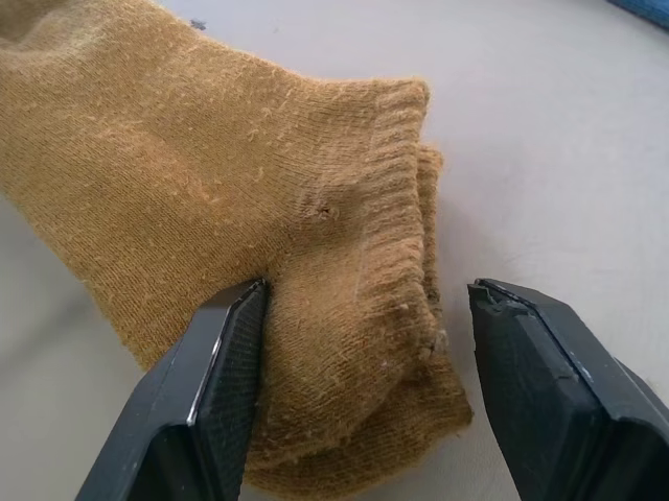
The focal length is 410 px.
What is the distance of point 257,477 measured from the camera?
8.3cm

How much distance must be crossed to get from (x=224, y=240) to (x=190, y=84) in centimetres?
5.4

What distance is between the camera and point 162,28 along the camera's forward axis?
0.435 ft

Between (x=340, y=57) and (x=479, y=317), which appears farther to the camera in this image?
(x=340, y=57)

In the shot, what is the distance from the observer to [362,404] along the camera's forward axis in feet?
0.25

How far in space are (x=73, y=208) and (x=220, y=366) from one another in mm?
72

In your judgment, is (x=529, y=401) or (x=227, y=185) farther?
(x=227, y=185)

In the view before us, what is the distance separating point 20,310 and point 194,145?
0.06 m

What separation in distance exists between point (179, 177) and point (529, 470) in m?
0.10

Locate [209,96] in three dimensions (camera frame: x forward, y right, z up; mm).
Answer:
(119, -34, 45)

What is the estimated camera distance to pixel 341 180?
0.10 m

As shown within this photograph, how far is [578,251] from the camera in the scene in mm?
112

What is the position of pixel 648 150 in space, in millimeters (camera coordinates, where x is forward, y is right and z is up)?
(128, 101, 31)

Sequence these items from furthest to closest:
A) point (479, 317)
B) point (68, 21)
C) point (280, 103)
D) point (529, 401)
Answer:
point (68, 21) > point (280, 103) > point (479, 317) > point (529, 401)

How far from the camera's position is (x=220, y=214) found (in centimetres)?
10.4

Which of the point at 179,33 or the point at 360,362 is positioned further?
the point at 179,33

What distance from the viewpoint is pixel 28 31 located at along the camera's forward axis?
5.43 inches

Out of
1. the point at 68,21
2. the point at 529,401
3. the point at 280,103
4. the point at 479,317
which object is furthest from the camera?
the point at 68,21

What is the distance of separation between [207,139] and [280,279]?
4.7 cm

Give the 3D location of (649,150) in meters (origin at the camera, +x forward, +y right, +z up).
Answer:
(0.128, 0.101, 0.031)

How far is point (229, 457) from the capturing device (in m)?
0.07

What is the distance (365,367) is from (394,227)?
0.03 m

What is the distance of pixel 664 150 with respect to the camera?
0.13m
